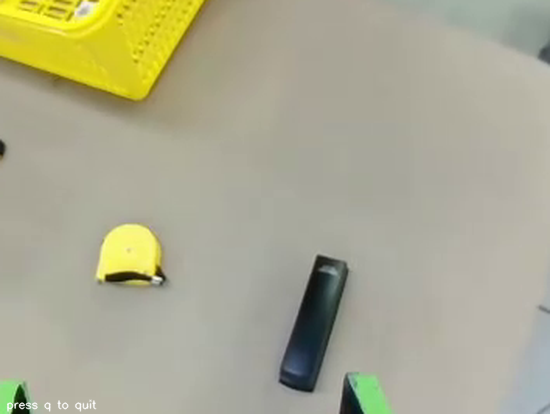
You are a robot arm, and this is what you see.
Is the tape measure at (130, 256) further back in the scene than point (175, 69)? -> nope
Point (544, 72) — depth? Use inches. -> approximately 22.7 inches
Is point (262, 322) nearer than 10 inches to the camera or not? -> nope
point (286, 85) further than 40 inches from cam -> nope
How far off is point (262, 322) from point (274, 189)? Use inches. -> approximately 5.2 inches
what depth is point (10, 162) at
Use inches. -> approximately 23.9 inches
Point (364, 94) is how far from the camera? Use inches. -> approximately 23.1 inches
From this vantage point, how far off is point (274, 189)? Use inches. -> approximately 22.1 inches
